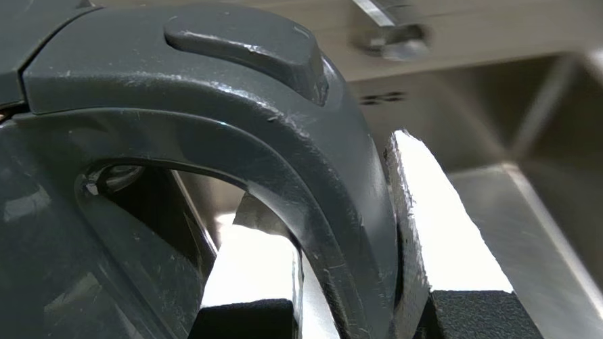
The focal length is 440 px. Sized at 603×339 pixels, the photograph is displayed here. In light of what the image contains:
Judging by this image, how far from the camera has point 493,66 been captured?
51.1cm

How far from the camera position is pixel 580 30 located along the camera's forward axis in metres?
0.540

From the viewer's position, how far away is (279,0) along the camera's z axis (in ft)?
1.537

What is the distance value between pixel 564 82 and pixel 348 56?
0.912ft

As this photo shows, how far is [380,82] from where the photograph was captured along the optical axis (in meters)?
0.470

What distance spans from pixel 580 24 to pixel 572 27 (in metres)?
0.012

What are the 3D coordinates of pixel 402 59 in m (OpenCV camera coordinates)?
(0.110, -0.121, 0.482)

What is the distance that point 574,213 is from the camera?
0.555m

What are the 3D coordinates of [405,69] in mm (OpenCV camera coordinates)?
(114, -111, 486)

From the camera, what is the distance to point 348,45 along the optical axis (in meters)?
0.474

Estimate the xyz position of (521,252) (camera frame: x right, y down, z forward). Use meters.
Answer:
(0.304, 0.115, 0.601)

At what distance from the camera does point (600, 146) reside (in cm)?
50.0

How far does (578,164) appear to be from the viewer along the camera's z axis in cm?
53.6

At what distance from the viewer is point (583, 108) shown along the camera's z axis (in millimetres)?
518

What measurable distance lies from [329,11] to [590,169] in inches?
14.27

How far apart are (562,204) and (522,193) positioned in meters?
0.077
